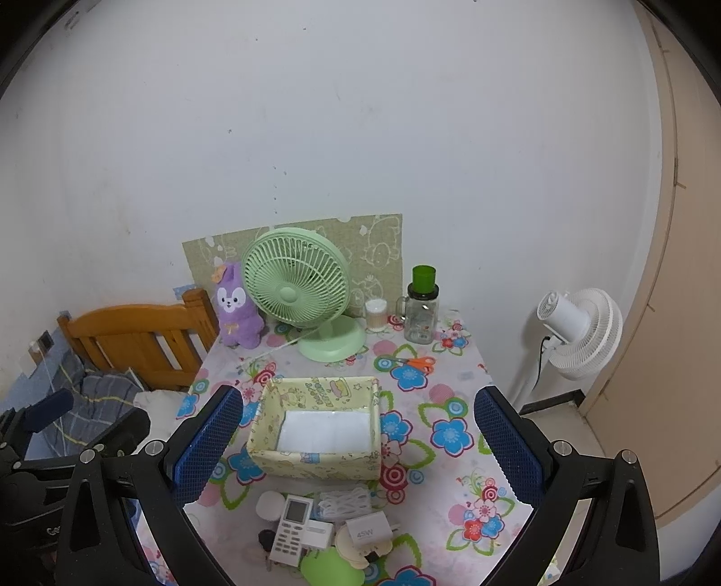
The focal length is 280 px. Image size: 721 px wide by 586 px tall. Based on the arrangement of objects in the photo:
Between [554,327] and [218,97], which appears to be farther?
[554,327]

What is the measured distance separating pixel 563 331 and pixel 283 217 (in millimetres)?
807

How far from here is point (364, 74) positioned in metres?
0.444

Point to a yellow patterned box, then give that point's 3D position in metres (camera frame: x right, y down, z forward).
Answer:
(317,430), at (-0.076, 0.224, 0.472)

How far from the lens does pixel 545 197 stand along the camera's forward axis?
59.6 centimetres

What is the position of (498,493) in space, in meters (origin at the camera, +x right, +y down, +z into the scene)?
(0.225, 0.298, 0.331)

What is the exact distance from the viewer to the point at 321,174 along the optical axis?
1.893ft

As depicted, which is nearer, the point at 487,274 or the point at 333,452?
the point at 333,452

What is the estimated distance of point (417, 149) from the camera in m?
0.548

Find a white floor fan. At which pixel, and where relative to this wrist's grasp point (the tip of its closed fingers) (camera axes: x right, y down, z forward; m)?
(577, 331), offset (0.614, 0.027, 0.472)

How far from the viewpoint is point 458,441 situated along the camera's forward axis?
43.2 centimetres

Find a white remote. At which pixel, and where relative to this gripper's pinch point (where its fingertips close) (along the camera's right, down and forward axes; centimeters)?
(292, 530), offset (-9.9, 28.9, 17.4)

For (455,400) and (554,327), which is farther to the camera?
(554,327)

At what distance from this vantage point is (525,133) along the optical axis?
50.3 centimetres

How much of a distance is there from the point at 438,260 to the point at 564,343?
465 mm

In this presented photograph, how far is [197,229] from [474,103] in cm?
76.1

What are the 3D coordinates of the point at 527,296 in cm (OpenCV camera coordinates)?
(54.2, -3.9, 77.2)

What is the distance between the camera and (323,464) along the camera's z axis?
1.145 ft

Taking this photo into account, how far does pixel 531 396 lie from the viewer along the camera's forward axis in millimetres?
1114

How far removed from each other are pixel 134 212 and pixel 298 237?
0.583 m
